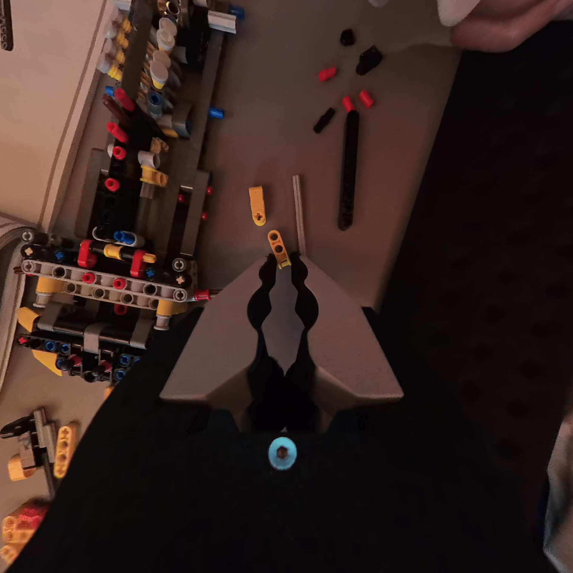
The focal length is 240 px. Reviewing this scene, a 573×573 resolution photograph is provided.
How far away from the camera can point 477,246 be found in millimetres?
130

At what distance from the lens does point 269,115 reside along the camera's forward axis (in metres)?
0.15

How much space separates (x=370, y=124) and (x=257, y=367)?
0.534 ft

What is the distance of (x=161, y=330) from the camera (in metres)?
0.13

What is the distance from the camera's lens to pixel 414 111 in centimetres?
15.3

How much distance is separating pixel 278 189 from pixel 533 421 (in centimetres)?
18.8

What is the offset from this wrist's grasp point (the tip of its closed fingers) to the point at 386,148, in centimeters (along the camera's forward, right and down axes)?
(0.0, 6.3, -7.4)

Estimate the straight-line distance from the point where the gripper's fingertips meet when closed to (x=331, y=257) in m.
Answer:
0.03

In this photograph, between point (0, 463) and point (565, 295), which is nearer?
point (565, 295)

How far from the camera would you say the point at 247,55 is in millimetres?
153

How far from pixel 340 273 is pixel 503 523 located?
0.396 feet

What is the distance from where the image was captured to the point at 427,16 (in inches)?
6.02

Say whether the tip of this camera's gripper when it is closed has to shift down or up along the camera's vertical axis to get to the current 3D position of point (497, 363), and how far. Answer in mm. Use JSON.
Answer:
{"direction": "down", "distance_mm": 55}

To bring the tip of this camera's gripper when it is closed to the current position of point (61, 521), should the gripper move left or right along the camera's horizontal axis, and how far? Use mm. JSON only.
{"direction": "left", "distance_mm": 41}

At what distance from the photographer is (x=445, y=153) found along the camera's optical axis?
14.3 centimetres

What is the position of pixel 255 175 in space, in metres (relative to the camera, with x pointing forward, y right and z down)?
(0.153, -0.020, -0.071)

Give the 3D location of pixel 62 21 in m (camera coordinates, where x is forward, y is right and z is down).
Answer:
(0.151, -0.141, -0.167)

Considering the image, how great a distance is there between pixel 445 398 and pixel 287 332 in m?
0.10

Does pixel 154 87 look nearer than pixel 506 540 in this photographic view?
No

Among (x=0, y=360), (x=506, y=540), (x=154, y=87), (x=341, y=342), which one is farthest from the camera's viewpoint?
(x=0, y=360)

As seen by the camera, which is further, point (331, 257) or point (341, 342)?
point (331, 257)

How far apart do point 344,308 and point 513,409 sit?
113 millimetres

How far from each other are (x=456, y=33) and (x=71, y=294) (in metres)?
0.25

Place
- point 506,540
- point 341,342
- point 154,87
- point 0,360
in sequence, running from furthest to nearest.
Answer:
point 0,360
point 154,87
point 341,342
point 506,540

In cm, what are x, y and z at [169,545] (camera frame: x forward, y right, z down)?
(3.9, -1.9, 4.2)

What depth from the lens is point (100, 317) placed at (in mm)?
140

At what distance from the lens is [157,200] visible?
0.491 ft
